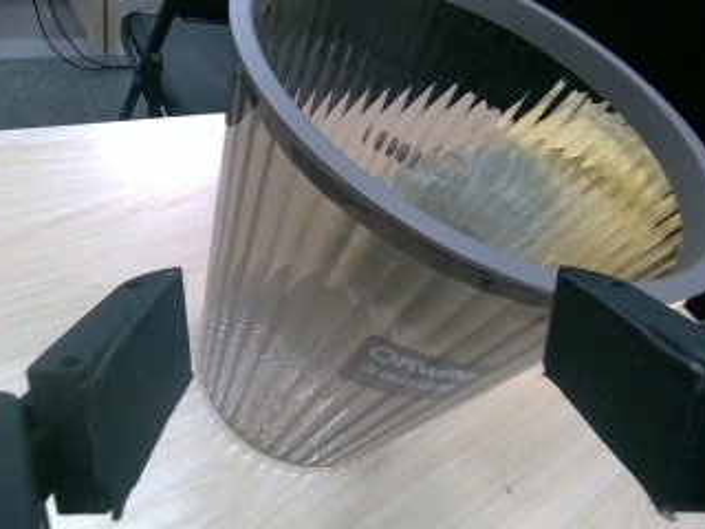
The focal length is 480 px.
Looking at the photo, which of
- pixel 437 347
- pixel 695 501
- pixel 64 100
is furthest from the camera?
pixel 64 100

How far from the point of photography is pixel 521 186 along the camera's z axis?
26.1 cm

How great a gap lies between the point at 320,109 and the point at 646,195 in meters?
0.159

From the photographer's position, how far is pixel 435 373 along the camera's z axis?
7.17 inches

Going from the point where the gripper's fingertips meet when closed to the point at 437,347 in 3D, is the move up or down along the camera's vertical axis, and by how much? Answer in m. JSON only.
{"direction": "down", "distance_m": 0.021}

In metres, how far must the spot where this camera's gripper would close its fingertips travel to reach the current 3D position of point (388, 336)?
0.058

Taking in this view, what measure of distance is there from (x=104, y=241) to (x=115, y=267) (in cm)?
2.7

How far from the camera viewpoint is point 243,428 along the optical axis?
305 mm

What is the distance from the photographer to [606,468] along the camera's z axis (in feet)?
1.411

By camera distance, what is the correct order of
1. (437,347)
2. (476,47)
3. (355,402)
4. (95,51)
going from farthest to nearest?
(95,51) > (476,47) > (355,402) > (437,347)

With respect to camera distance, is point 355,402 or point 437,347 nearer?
point 437,347

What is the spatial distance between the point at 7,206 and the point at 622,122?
41.6 cm

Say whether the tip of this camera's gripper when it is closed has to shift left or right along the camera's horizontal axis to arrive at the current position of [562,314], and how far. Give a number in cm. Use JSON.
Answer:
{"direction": "right", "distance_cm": 3.9}

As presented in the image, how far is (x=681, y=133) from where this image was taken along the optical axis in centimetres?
22.2

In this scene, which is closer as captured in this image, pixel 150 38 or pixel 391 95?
pixel 391 95

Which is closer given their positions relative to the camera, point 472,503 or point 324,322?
point 324,322

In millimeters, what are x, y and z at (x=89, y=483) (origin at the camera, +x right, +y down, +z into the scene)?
(-38, 31, 65)

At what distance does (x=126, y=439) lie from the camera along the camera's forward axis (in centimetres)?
7.2

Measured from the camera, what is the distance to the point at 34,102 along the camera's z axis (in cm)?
122.7

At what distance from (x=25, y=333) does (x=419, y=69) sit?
30.2 cm

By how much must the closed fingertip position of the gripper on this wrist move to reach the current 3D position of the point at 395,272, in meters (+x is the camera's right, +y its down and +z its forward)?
(0.010, -0.005, 0.030)

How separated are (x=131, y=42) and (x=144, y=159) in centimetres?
62.4

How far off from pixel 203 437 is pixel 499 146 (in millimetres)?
260

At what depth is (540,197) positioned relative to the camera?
0.832ft

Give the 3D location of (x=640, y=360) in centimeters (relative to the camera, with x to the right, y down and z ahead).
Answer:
(4.5, 1.5, 7.8)

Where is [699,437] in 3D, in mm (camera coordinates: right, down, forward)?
(48, 24, 70)

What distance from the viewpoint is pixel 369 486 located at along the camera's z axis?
339mm
